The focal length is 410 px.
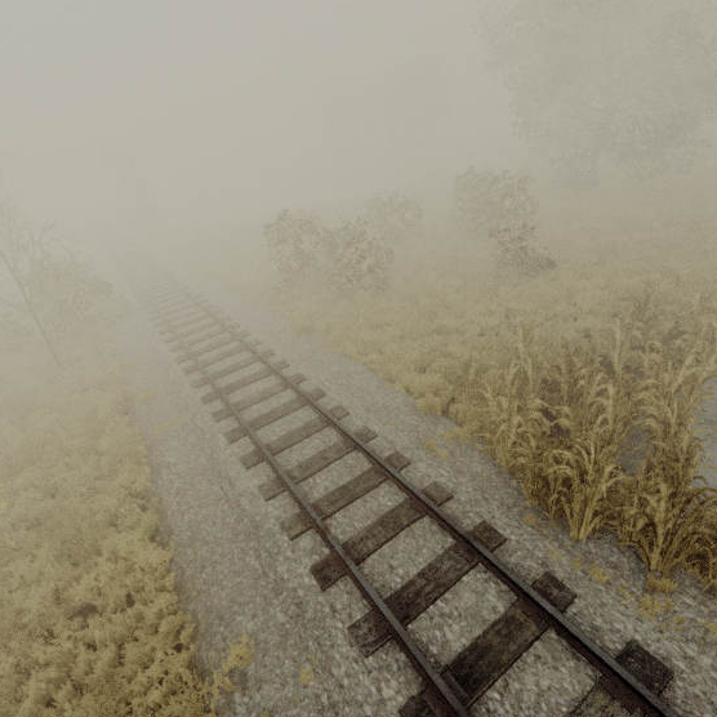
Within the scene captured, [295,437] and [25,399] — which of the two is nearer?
[295,437]

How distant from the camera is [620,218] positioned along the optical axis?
19185 millimetres

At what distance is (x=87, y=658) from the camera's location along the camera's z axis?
19.2 feet

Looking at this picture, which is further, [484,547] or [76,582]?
[76,582]

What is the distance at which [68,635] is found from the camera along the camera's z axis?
648 centimetres

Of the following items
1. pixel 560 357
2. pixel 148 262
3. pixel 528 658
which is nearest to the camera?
pixel 528 658

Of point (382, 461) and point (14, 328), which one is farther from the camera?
point (14, 328)

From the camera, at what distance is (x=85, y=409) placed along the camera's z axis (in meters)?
11.9

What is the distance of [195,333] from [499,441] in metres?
11.5

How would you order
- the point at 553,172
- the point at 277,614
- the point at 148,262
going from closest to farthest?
the point at 277,614 → the point at 553,172 → the point at 148,262

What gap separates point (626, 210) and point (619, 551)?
63.4ft

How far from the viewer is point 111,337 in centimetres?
1677

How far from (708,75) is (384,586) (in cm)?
2987

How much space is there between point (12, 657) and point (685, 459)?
10085 millimetres

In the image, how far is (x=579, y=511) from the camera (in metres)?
5.75

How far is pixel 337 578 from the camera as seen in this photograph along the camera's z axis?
19.2 ft

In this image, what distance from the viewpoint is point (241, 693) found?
5.02 meters

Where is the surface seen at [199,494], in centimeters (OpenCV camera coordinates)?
(-312, 265, 797)

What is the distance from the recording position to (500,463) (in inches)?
295

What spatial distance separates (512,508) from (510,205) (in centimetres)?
1533

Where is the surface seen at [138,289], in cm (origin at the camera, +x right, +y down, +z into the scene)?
(-1178, -370, 2153)

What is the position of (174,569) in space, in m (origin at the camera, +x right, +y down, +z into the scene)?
(-3.11, 3.55, 6.89)

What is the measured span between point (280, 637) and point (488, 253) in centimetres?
1557
